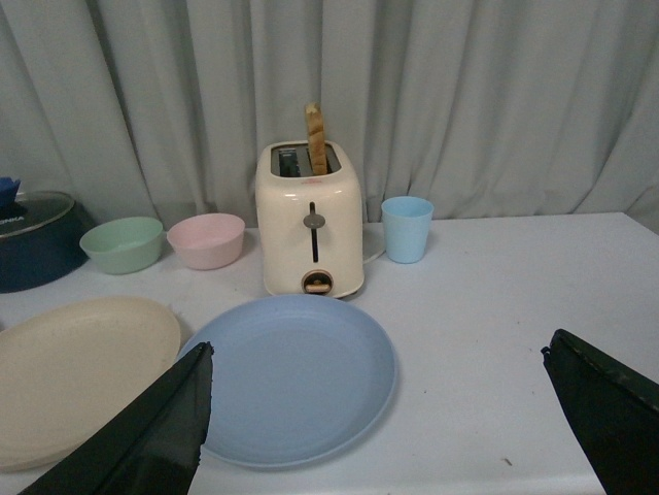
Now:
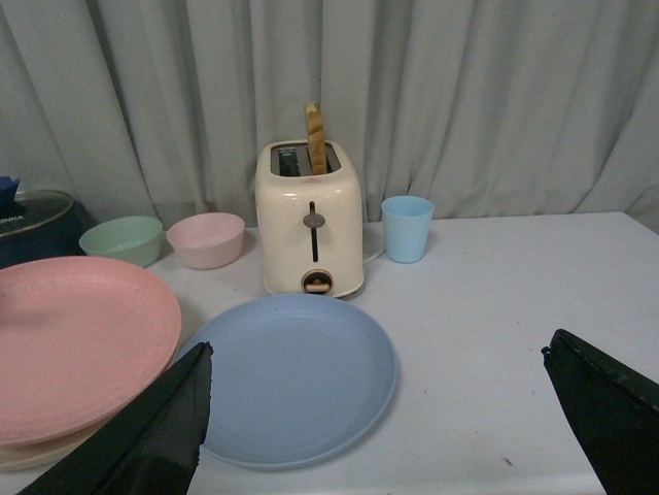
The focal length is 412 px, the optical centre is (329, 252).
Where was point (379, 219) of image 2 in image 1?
[379, 219]
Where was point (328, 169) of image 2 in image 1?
[329, 170]
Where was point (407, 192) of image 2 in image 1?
[407, 192]
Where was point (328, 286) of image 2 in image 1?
[329, 286]
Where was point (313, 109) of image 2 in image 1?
[313, 110]
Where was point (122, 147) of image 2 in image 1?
[122, 148]
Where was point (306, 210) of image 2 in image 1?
[306, 211]
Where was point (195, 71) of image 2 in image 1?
[195, 72]
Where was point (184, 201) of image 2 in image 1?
[185, 202]
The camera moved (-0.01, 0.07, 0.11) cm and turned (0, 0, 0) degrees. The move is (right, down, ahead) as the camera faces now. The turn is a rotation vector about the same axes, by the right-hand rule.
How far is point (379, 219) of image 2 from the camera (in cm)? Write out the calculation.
Match in image 1: (379, 219)
Lens distortion: small
With the camera's turn undone = (379, 219) rotated by (0, 0, 0) degrees = (379, 219)
Shift in x = 379 - 379 = 0 px, too small to triangulate
Depth by eye ≈ 73.8 cm
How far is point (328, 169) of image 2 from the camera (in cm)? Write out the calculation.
Match in image 1: (329, 170)
Lens distortion: small
With the camera's turn undone = (329, 170) rotated by (0, 0, 0) degrees = (329, 170)
Shift in x = 329 - 328 = 1 px, too small to triangulate
Depth by eye ≈ 53.4 cm
